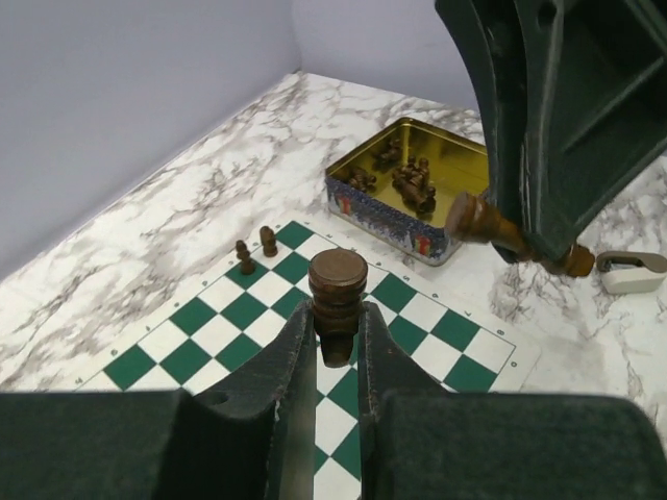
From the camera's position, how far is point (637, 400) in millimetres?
372

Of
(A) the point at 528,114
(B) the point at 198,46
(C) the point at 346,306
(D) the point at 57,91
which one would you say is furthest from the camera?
(B) the point at 198,46

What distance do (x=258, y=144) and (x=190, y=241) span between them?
0.213 metres

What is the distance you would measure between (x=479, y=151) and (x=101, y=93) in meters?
0.476

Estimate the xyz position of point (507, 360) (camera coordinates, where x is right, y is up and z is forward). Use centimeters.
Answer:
(16.1, -10.3, 40.8)

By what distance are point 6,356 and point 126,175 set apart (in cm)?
27.8

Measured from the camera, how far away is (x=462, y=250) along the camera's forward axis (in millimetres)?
509

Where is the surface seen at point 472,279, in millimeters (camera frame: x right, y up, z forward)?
(150, -32, 478)

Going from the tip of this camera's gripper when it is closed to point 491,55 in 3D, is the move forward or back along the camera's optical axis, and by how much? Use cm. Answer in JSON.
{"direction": "forward", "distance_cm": 2.6}

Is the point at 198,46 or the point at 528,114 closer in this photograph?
the point at 528,114

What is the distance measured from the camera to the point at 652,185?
56.7 cm

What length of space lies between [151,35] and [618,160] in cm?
61.5

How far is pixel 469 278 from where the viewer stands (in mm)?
480

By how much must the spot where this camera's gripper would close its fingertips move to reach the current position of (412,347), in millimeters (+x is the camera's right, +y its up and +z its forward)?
(73, -72, 277)

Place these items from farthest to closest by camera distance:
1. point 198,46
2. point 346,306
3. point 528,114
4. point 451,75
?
point 451,75 → point 198,46 → point 528,114 → point 346,306

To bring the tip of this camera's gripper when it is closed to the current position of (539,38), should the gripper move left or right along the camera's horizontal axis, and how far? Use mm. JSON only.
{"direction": "right", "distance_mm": 68}

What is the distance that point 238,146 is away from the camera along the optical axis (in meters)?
0.693

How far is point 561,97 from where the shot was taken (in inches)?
5.96

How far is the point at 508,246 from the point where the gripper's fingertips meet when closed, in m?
0.064

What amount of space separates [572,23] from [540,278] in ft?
1.194

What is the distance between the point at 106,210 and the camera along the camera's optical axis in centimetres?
60.6

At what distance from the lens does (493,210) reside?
0.150 metres

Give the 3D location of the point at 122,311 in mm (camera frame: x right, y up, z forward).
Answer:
(-220, -65, 484)

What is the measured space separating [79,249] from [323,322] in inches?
20.54

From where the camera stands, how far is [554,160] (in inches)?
5.78

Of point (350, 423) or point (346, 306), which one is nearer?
point (346, 306)

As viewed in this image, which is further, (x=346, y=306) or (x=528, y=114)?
(x=528, y=114)
